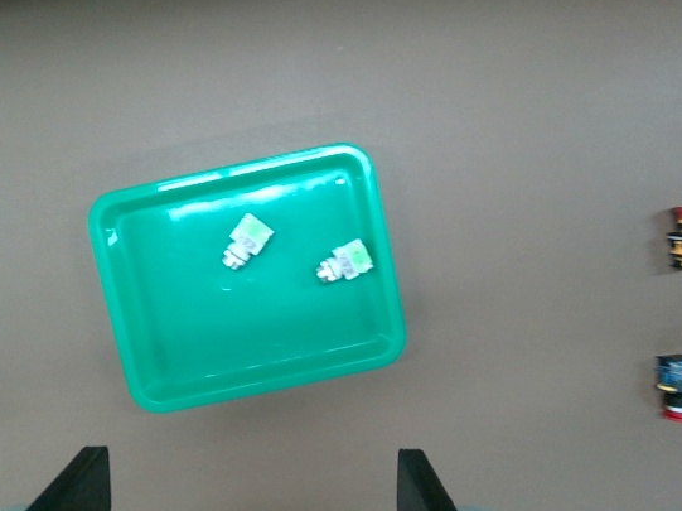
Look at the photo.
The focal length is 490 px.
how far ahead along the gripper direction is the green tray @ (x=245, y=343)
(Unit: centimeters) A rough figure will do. 43 cm.
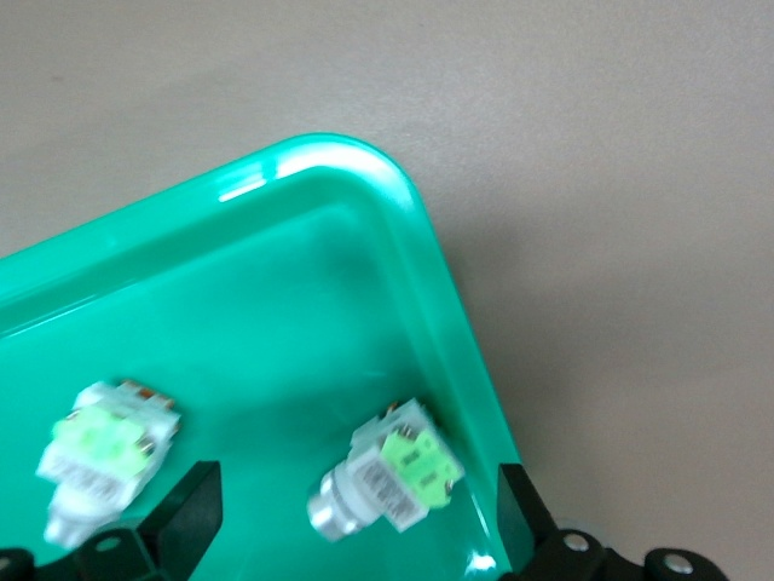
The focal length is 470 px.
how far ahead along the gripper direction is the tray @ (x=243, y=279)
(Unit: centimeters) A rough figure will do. 4 cm.
